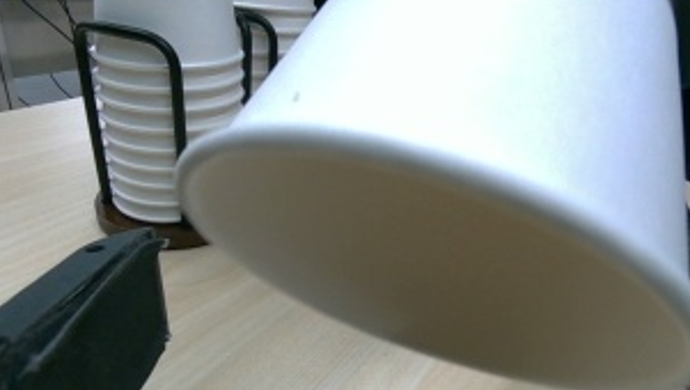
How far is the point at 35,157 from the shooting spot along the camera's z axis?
1.344ft

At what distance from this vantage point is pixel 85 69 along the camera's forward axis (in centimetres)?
29.0

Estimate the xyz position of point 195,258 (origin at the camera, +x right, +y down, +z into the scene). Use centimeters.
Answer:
(-9.0, 3.8, 30.4)

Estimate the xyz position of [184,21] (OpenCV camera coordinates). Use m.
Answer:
(-0.085, -0.092, 0.269)

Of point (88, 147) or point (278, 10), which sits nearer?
point (278, 10)

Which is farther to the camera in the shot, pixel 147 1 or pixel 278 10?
pixel 278 10

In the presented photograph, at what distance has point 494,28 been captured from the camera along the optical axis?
0.209ft

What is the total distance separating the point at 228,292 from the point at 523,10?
0.244 m

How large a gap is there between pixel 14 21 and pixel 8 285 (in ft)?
4.891

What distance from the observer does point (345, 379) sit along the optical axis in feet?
0.757

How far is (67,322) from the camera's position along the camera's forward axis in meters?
0.066

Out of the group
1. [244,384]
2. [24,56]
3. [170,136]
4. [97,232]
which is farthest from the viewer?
[24,56]

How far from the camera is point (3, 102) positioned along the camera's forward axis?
1.542 meters

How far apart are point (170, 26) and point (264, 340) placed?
170 millimetres

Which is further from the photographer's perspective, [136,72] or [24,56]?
[24,56]

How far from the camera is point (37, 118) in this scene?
482 millimetres

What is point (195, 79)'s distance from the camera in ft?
0.917

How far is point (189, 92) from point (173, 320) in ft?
0.402

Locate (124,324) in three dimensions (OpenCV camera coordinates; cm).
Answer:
(-3.4, 2.0, 7.7)

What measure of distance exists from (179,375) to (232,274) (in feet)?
0.250

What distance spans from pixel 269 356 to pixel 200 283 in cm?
6.9

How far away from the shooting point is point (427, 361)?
24.4cm

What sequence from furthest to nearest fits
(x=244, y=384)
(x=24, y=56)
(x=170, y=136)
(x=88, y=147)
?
(x=24, y=56), (x=88, y=147), (x=170, y=136), (x=244, y=384)
